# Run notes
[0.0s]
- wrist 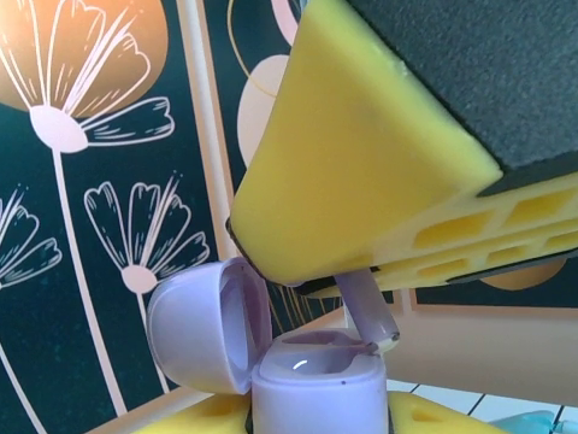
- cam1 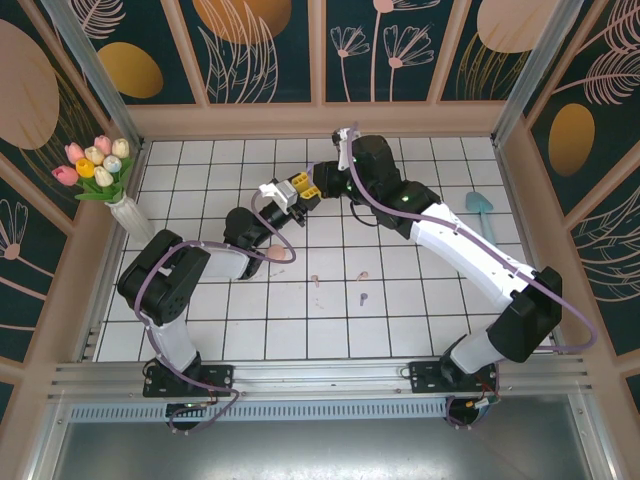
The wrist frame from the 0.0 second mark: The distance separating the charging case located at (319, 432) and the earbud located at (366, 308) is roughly 22 mm.
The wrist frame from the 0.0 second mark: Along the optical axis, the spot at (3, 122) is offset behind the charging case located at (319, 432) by 386 mm.
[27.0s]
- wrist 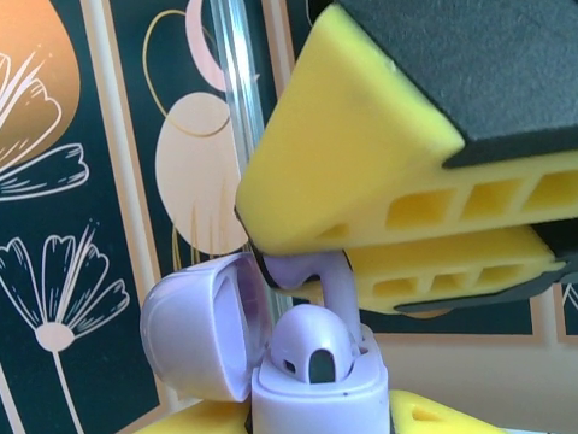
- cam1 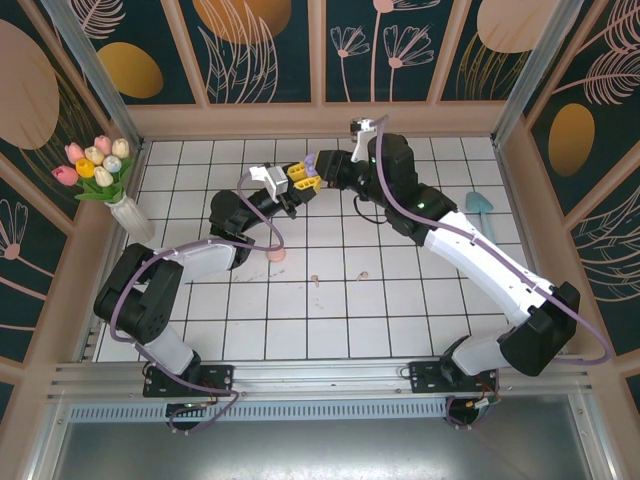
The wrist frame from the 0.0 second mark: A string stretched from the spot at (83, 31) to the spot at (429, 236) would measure 537 mm.
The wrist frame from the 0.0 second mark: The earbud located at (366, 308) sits 75 mm from the camera.
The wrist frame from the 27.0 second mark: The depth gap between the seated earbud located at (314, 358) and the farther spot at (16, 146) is 434 mm.
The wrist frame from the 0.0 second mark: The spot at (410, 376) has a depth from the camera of 779 mm.
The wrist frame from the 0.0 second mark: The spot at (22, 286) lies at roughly 442 mm from the camera.
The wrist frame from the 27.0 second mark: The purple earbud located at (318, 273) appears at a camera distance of 89 mm.
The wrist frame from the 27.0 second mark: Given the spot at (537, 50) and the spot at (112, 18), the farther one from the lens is the spot at (112, 18).
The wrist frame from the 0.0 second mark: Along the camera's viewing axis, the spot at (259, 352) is 83 mm out.
